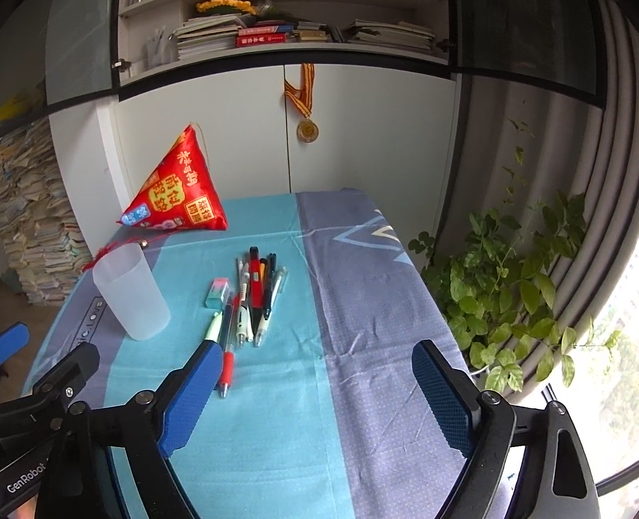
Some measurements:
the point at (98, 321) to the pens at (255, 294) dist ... 9.7 inches
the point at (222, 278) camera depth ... 13.4 inches
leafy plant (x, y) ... (514, 285)
